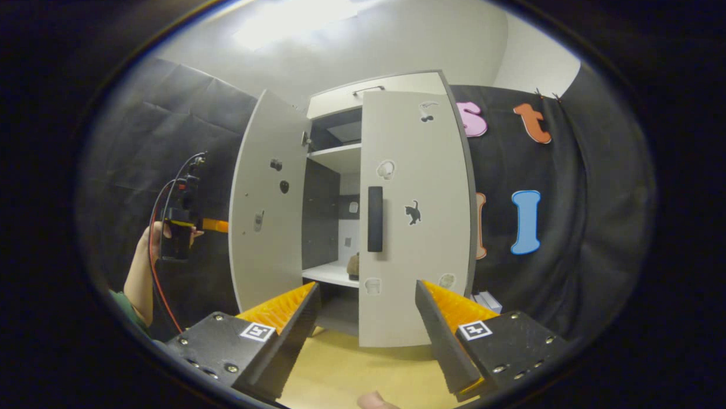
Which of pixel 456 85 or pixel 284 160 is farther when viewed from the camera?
pixel 456 85

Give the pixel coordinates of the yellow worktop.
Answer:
(355, 372)

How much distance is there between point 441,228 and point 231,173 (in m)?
0.872

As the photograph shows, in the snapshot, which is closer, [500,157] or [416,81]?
[416,81]

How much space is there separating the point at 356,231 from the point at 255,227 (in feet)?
1.526

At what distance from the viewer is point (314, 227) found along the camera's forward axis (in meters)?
0.648

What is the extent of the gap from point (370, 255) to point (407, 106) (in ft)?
1.427

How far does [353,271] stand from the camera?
51.4 centimetres

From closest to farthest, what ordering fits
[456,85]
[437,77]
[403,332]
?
[403,332] < [437,77] < [456,85]

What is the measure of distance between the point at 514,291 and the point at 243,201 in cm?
108.2

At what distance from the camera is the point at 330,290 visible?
2.326 ft

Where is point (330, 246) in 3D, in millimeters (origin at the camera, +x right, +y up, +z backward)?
(-135, -198, -747)

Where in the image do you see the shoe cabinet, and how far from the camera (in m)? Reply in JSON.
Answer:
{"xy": [366, 97], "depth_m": 0.440}

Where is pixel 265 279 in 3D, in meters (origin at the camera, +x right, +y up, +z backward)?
(-0.248, -0.213, -0.392)

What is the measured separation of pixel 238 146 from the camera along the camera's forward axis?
0.734m

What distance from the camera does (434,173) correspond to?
15.91 inches

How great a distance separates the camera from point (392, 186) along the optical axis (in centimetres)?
40.5

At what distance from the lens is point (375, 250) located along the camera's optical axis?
36.3cm

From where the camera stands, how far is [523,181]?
23.23 inches
